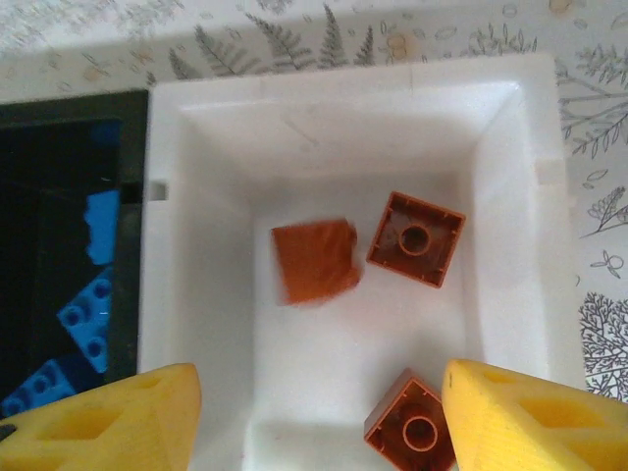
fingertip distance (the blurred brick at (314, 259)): 6.5 cm.
